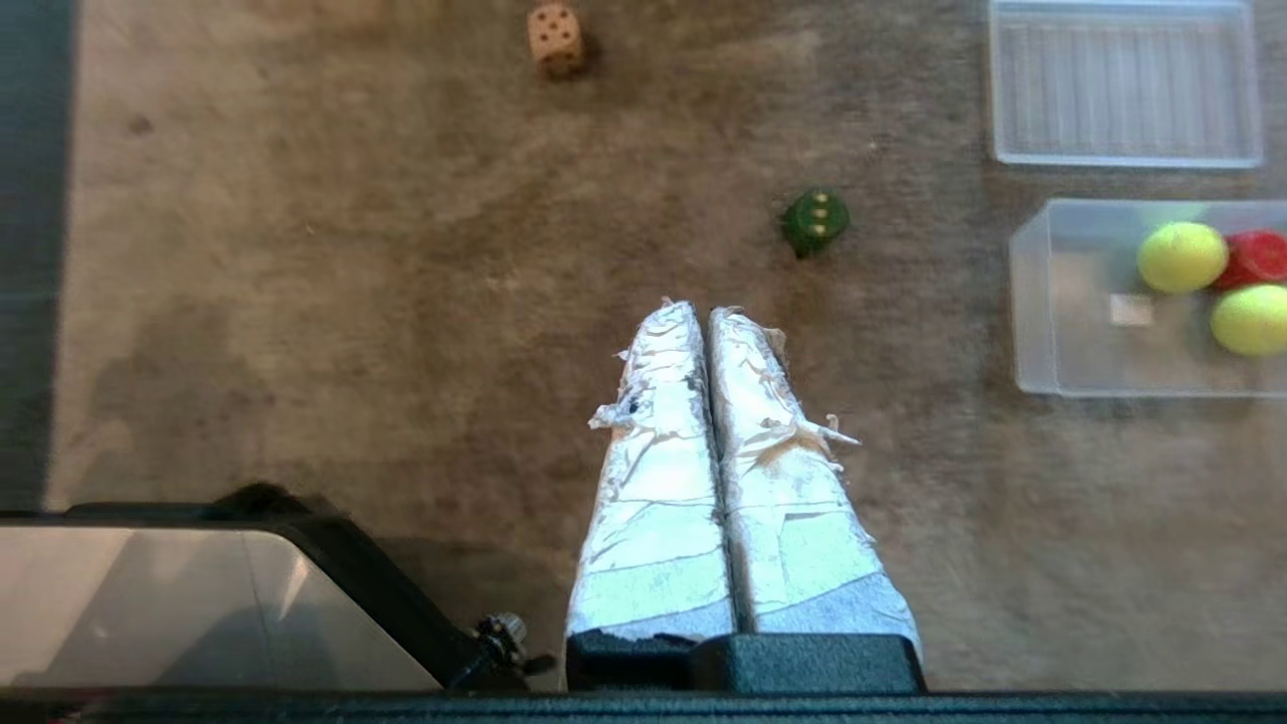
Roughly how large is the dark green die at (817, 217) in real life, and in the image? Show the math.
Actual size ≈ 6.5 cm
Endpoints: (785, 241), (842, 199)
Size in the image = √((842 − 785)² + (241 − 199)²) = 71 px
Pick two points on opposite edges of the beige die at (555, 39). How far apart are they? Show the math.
Actual size ≈ 5.1 cm
Endpoints: (530, 44), (581, 34)
Size in the image = √((581 − 530)² + (44 − 34)²) = 52 px
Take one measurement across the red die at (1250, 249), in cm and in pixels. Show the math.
Actual size ≈ 5.2 cm
Endpoints: (1250, 230), (1250, 284)
Size in the image = 284 − 230 = 54 px
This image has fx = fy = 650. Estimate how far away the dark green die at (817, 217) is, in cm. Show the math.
Distance = focal length × actual size / size in the image = 650 × 6.5 / 71 = 59.5 cm
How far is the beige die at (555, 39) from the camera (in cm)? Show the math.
Distance = focal length × actual size / size in the image = 650 × 5.1 / 52 = 63.7 cm
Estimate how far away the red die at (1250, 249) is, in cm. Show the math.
Distance = focal length × actual size / size in the image = 650 × 5.2 / 54 = 62.6 cm
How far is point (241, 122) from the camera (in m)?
0.682
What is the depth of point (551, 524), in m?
0.638
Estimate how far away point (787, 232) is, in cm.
64.7
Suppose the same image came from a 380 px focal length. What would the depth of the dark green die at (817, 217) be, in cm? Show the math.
Distance = focal length × actual size / size in the image = 380 × 6.5 / 71 = 34.8 cm
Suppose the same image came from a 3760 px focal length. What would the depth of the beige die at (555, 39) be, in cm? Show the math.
Distance = focal length × actual size / size in the image = 3760 × 5.1 / 52 = 368.8 cm
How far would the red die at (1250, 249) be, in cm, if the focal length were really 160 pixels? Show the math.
Distance = focal length × actual size / size in the image = 160 × 5.2 / 54 = 15.4 cm
